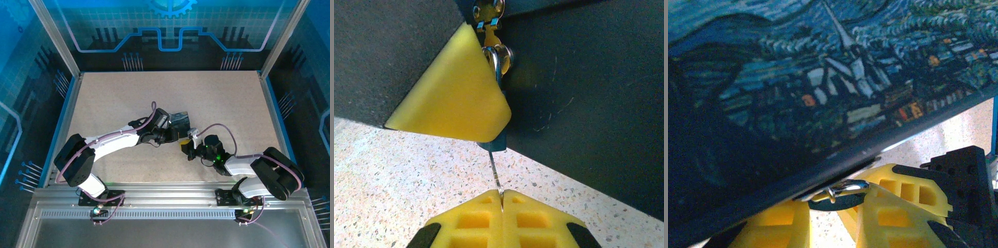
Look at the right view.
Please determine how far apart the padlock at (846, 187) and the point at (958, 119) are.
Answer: It comes to 38.0 centimeters.
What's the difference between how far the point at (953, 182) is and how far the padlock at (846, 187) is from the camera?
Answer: 5.1 centimeters, approximately.
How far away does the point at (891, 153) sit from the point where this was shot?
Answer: The point at (891, 153) sits about 27.0 centimeters away.
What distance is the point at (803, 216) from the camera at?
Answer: Roughly 6.5 centimeters from the viewpoint.
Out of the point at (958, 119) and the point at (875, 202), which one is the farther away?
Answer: The point at (958, 119) is farther.
